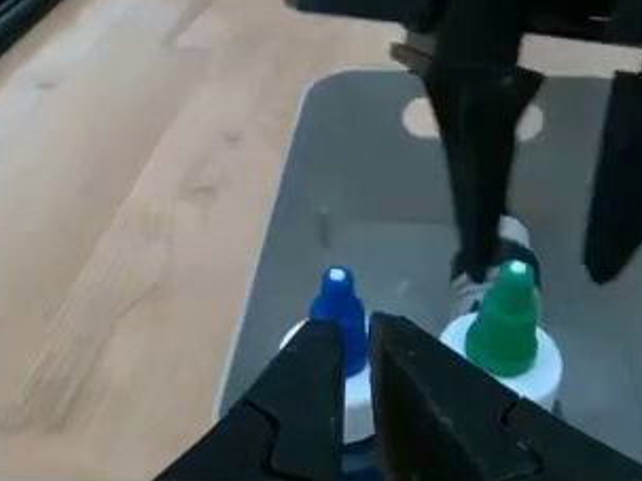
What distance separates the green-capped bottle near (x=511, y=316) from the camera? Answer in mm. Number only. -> 148
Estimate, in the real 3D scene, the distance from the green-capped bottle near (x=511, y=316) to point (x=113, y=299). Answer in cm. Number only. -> 21.0
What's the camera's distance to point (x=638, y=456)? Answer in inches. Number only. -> 9.6
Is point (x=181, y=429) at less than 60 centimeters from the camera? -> Yep
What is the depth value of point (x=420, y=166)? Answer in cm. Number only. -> 31.0
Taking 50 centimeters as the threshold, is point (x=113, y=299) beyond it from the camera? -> Nope
